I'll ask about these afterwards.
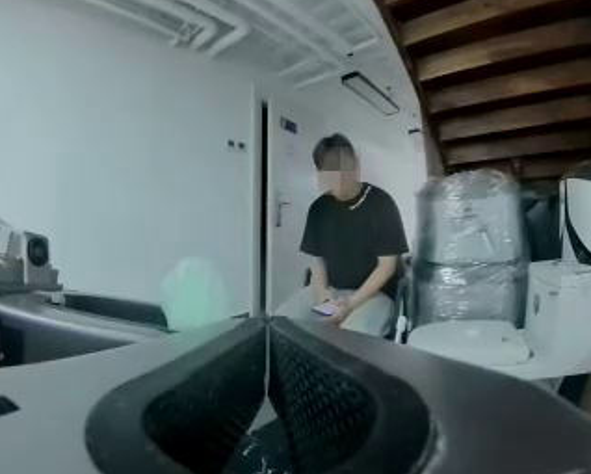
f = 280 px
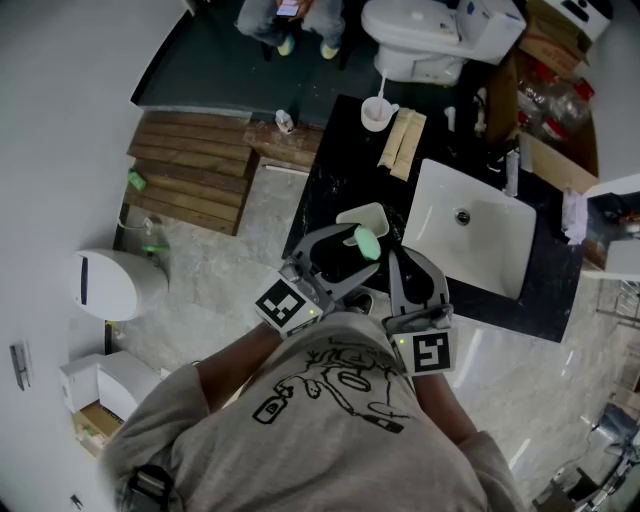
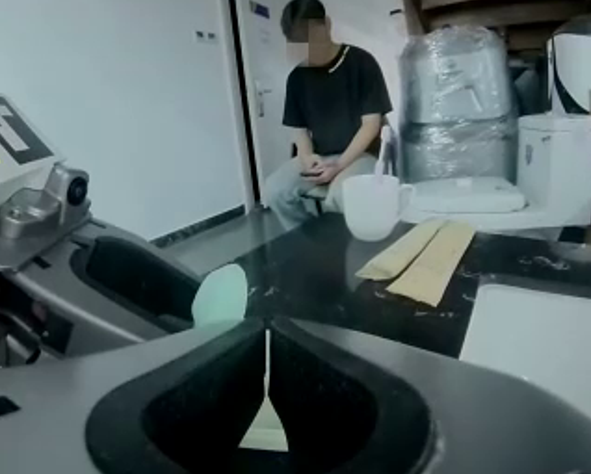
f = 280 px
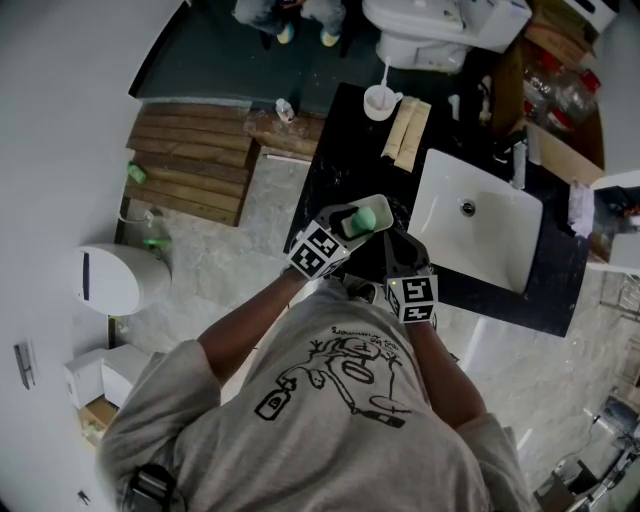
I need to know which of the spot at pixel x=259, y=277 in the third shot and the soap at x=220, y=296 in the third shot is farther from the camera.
spot at pixel x=259, y=277 in the third shot
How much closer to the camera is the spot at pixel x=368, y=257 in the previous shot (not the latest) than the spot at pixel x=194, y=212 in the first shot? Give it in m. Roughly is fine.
1.7
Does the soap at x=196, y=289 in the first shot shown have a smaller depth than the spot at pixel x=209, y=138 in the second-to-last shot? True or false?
True.
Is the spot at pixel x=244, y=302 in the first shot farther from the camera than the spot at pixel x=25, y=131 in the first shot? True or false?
True.
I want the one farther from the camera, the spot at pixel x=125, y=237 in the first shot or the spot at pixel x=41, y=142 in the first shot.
spot at pixel x=125, y=237 in the first shot
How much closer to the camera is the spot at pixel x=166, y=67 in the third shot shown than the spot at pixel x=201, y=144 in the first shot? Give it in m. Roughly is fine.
0.4
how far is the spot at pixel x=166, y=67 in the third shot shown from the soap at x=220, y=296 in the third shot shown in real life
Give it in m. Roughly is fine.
2.1
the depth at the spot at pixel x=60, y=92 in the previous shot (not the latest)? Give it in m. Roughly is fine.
1.2
